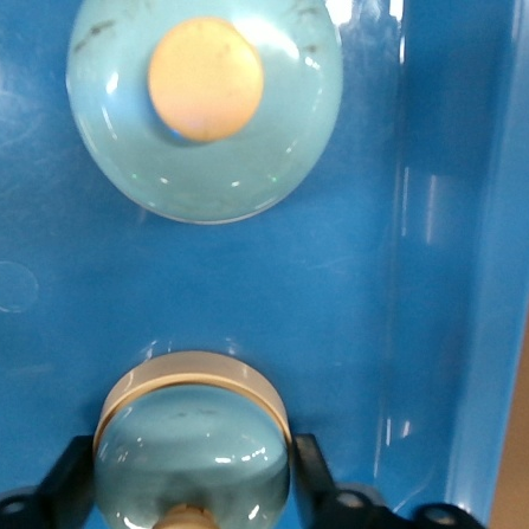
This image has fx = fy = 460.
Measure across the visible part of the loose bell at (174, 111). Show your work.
Real size ≈ 5.3 cm
Opposite edges: (72, 111), (336, 111)
Size in the image = 336 - 72 = 264 px
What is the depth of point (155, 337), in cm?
14.2
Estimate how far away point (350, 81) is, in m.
0.118
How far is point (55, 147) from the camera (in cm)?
12.1
